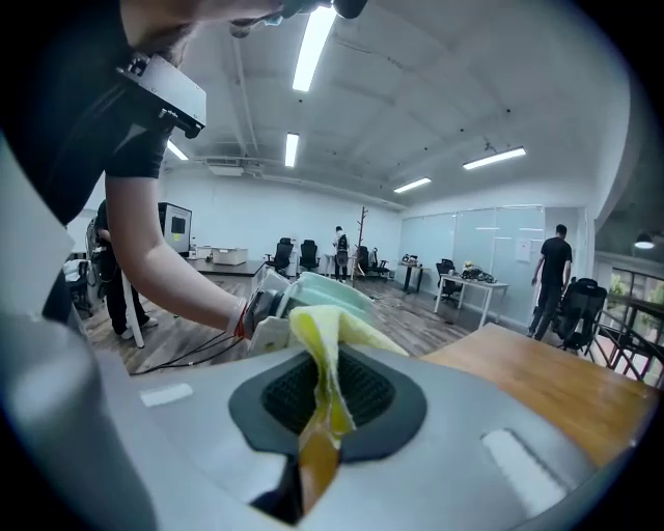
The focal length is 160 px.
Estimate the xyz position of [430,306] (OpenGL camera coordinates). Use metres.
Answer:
(2.108, -0.842, -2.976)

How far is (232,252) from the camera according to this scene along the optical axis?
128.5cm

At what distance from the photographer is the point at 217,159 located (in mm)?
3268

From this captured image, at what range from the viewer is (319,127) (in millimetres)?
2866

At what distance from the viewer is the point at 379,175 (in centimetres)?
485.9

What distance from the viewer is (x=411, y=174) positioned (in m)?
4.203

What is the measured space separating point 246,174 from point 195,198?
1.791 metres

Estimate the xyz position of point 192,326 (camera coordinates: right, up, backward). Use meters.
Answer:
(-1.643, -0.705, -1.449)

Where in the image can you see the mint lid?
(332, 297)

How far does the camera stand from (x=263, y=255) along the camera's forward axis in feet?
14.874

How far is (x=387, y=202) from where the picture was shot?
5065mm

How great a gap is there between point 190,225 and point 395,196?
600.3 centimetres

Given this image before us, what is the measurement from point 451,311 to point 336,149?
4855 mm

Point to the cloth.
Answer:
[321,358]

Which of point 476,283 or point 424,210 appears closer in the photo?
point 476,283

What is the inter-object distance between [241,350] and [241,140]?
422.4 centimetres

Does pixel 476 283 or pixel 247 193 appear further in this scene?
pixel 247 193

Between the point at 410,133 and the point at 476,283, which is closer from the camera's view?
the point at 476,283

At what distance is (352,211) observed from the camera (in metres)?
5.148
